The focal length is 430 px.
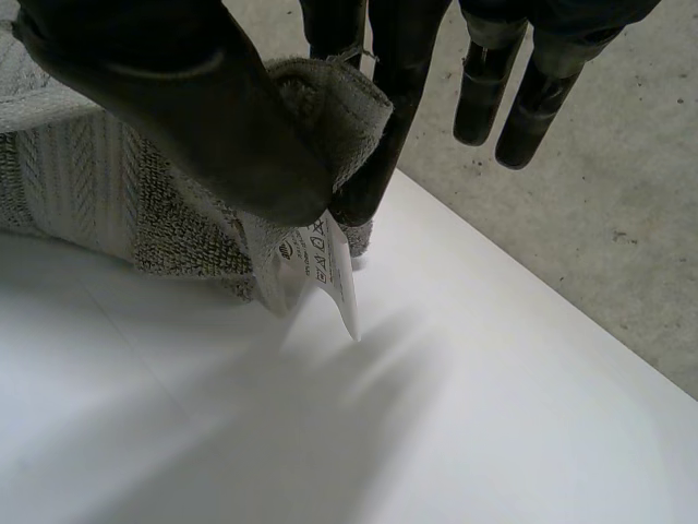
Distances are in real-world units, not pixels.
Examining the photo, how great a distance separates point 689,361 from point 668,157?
0.829ft

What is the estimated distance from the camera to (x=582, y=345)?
49.8 centimetres

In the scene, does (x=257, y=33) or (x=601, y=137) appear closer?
(x=601, y=137)

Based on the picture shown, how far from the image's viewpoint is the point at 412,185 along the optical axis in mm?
632

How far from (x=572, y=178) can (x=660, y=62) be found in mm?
155

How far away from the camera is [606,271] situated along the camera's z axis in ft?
1.827

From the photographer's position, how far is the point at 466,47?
1.963 feet

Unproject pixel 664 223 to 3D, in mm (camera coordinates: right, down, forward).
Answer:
(389, -43, 517)

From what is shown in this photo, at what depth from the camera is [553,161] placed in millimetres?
567

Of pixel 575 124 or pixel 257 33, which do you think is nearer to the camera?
pixel 575 124

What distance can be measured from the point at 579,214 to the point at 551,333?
181 millimetres

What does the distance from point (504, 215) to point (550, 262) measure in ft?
0.293

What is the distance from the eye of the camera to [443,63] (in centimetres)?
61.7

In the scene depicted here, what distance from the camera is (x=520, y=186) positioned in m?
0.592

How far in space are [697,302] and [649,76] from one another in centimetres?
27.6

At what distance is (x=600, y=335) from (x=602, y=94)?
0.302 m

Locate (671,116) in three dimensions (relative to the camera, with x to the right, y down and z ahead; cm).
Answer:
(38.1, -16.6, 49.7)

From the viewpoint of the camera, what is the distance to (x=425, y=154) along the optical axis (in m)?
0.653

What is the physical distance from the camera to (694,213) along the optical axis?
502 mm

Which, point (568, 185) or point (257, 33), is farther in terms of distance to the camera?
point (257, 33)

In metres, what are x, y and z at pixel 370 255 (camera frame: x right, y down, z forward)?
(0.025, -0.003, 0.429)
